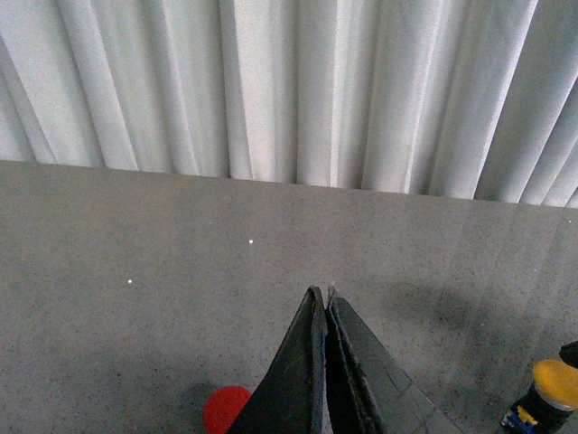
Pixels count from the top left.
distance from the point at 347,98 to the point at 494,250 (centimeters)? Leave out the unit.

33.9

Camera distance of the point at 443,142 (centimeters)? Leave out the unit.

63.7

I'd like to know how much farther the point at 315,174 is than the point at 283,36 from where the camera is. Measure in centimeters. Leave out the unit.

10.4

Estimate, in the real 3D scene, the distance from the point at 315,174 to the point at 443,142. Measure in centimeters. Leave out the unit.

23.4

Could you estimate how far the point at 494,250 is from the camera (centimeters)? Leave out the unit.

53.3

Depth reading at the point at 264,132 (centimeters)? Leave out the unit.

65.2

